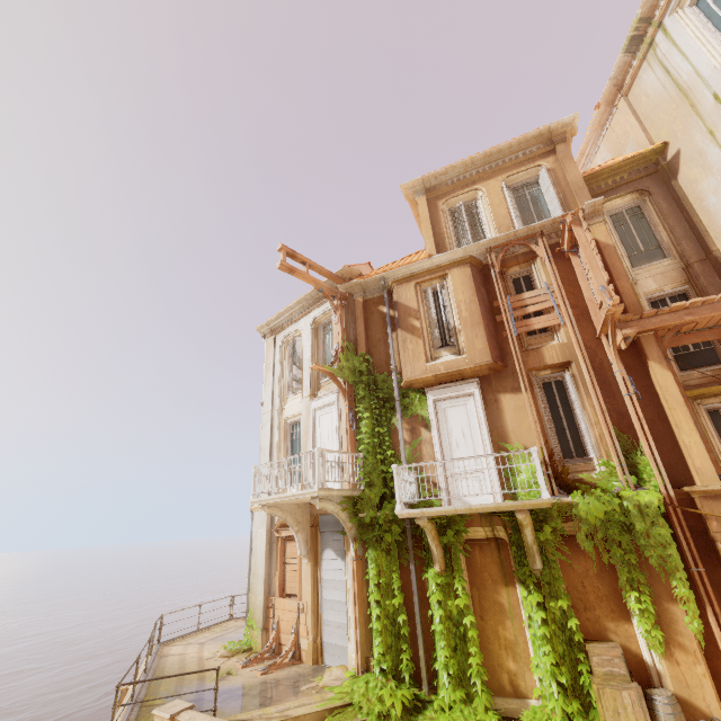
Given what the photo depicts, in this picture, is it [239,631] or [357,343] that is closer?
[357,343]

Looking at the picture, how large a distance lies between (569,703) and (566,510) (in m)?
3.78

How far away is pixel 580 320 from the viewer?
35.1ft

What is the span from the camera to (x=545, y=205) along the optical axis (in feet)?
42.2

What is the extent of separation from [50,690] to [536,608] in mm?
50326

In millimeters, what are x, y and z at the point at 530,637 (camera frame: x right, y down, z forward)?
(3935, 6419, 8367)

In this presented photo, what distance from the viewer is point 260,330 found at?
1811 centimetres

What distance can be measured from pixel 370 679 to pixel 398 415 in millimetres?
6789

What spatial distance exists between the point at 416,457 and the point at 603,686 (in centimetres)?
617

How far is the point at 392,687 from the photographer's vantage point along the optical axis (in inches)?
341

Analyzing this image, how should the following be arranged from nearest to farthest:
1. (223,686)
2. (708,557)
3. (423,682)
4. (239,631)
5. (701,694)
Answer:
(701,694)
(708,557)
(423,682)
(223,686)
(239,631)

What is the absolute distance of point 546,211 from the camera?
1278cm

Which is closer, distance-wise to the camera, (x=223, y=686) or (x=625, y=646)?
(x=625, y=646)

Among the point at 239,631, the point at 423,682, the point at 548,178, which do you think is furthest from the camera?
the point at 239,631

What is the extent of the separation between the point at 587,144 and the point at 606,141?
3.58ft

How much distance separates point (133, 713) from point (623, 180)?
71.0ft

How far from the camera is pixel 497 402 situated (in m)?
10.8

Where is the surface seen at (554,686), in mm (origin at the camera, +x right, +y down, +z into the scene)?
(4117, 6909, 7637)

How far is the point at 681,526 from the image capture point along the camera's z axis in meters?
8.09

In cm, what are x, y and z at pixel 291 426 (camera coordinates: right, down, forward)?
(-299, 285, 1557)

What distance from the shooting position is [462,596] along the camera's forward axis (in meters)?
9.07

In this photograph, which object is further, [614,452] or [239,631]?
[239,631]

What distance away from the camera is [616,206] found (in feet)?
43.8
